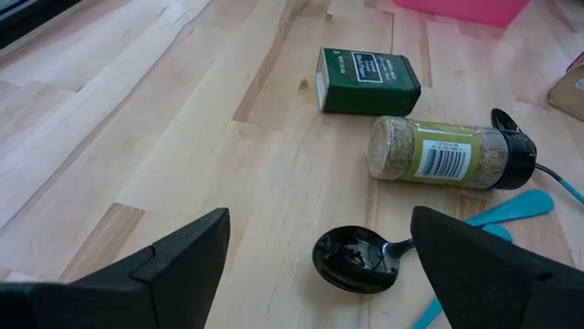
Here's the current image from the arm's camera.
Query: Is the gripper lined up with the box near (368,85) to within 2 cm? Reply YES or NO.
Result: NO.
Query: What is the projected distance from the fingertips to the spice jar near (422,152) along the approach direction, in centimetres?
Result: 8.7 cm in the pointing direction.
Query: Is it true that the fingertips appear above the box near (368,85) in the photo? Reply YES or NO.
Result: NO.
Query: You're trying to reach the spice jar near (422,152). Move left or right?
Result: Going by the photo, right.
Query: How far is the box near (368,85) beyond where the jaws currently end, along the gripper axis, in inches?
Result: 6.0 in more.
